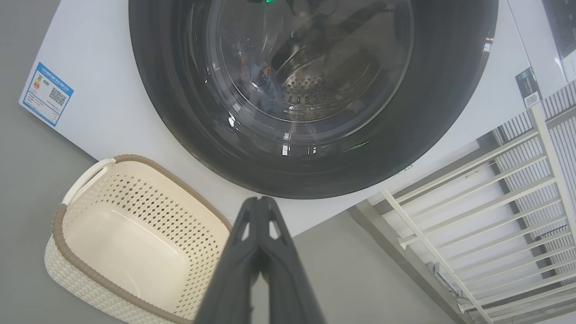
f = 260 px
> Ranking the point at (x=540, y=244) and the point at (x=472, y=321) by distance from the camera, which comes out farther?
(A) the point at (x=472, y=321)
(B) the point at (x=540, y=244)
(A) the point at (x=472, y=321)
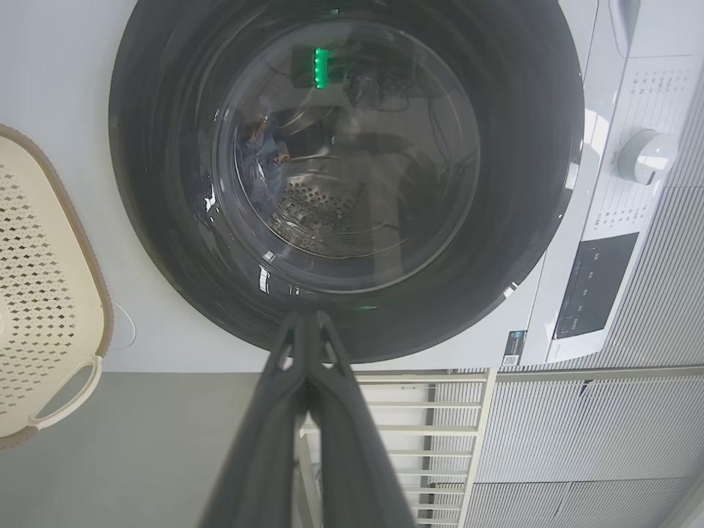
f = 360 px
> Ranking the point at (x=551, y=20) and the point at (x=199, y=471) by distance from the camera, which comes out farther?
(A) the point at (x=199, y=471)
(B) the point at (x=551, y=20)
(A) the point at (x=199, y=471)
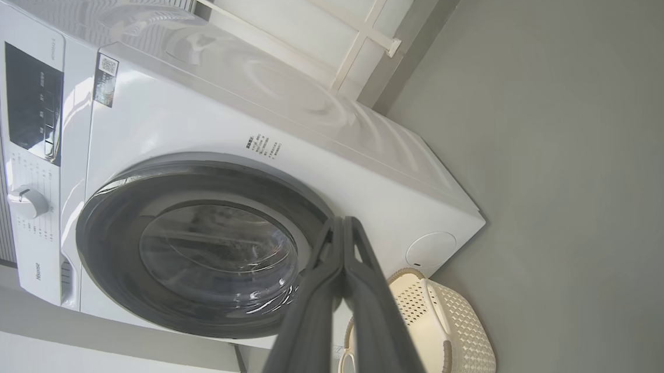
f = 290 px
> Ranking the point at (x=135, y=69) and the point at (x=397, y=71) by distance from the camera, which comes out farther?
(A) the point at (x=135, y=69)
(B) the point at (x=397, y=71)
(B) the point at (x=397, y=71)
